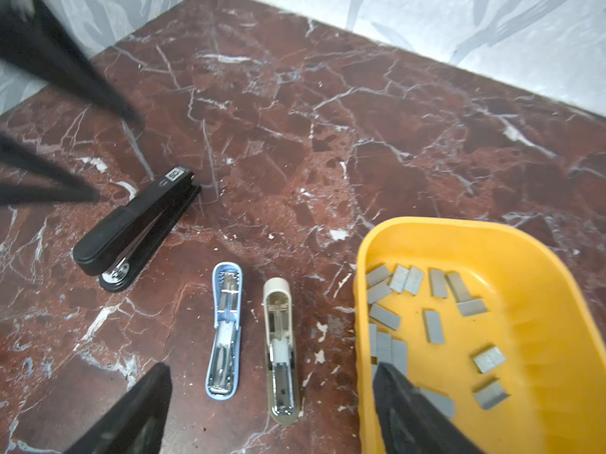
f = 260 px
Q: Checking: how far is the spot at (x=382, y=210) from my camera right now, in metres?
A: Around 0.324 metres.
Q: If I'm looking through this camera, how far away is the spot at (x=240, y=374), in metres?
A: Around 0.231 metres.
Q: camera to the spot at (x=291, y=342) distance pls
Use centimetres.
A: Around 22.5 centimetres.
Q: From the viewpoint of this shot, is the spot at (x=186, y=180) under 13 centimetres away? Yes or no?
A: No.
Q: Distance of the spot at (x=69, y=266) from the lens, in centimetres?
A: Around 25.9 centimetres.
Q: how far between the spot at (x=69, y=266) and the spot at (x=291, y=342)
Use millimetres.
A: Around 263 millimetres.
